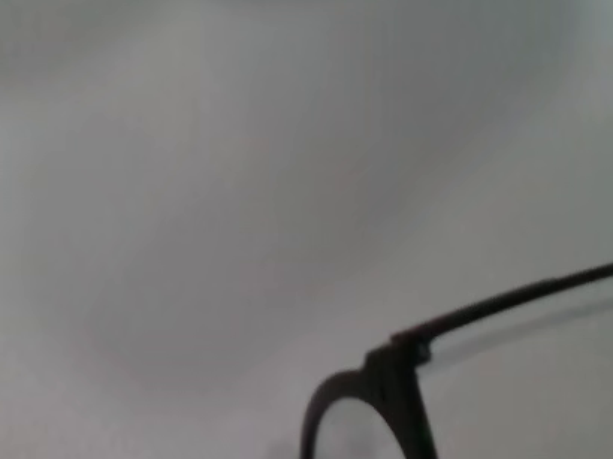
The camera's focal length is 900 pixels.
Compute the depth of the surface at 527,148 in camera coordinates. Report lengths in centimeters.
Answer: 25.4 cm
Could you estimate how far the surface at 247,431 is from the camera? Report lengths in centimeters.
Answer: 21.8 cm
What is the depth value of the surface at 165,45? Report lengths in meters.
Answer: 0.220 m
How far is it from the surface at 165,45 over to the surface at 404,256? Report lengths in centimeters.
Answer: 8.1 cm
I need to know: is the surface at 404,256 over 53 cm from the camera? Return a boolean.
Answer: false
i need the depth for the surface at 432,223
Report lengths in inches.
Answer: 9.4 in
